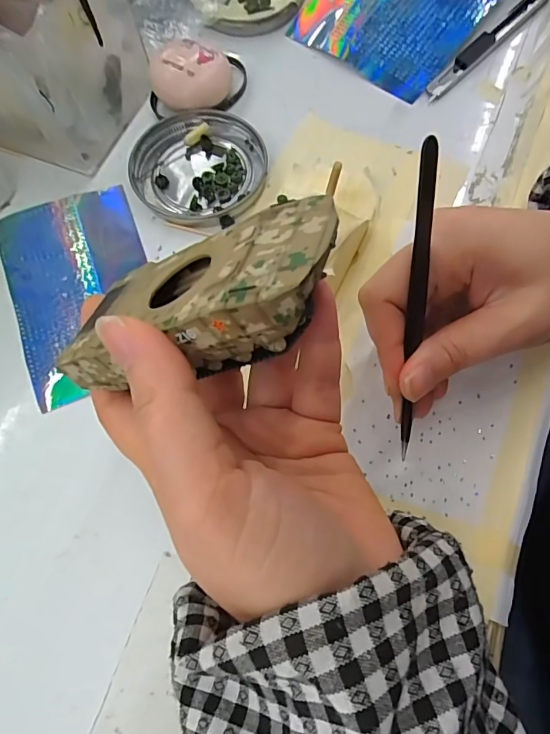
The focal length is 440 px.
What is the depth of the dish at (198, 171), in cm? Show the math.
Opposite edges: (127, 171), (268, 171)
Actual size ≈ 8.4 cm
Size in pixels = 268 − 127 = 141 px
Depth = focal length × actual size / size in pixels = 440 × 8.4 / 141 = 26.2 cm
